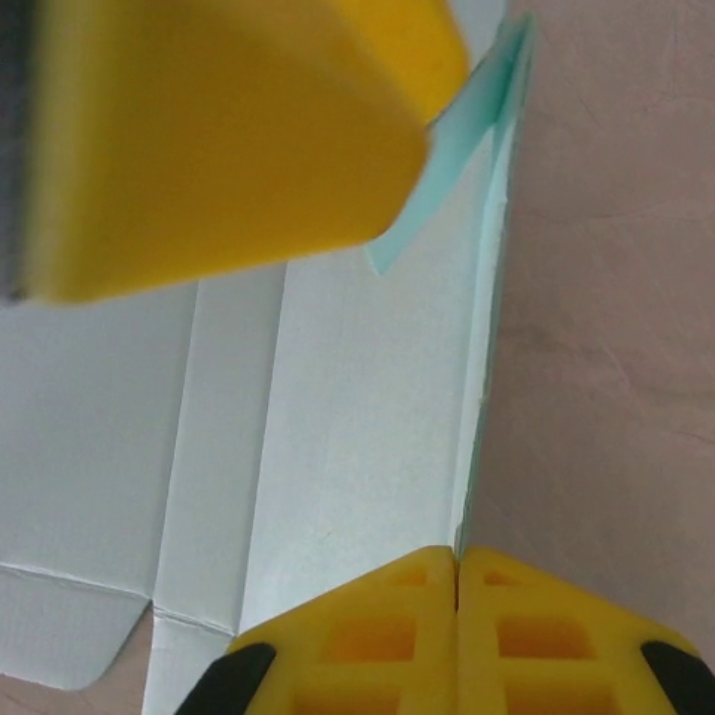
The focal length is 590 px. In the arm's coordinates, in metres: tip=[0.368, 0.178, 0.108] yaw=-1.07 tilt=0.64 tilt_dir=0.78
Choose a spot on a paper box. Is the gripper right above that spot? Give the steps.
Paper box: pixel (219, 447)
Where the gripper would land: (514, 513)
Error right in the picture ~ -0.103 m
Error up in the picture ~ 0.021 m
Picture right, in the arm's axes = (cos(yaw), sin(yaw)) = (cos(-1.07), sin(-1.07)) = (0.480, -0.877)
Picture up, in the arm's axes = (-sin(yaw), cos(yaw)) = (0.877, 0.480)
Move = error right * picture right + error up * picture up = -0.103 * (0.480, -0.877) + 0.021 * (0.877, 0.480) = (-0.031, 0.100) m
New position = tip + move = (0.368, 0.178) + (-0.031, 0.100) = (0.337, 0.278) m
Distance to move = sqrt((-0.031)**2 + 0.100**2) = 0.105 m
Lined up (within 0.02 m)? 0.105 >= 0.02, so no
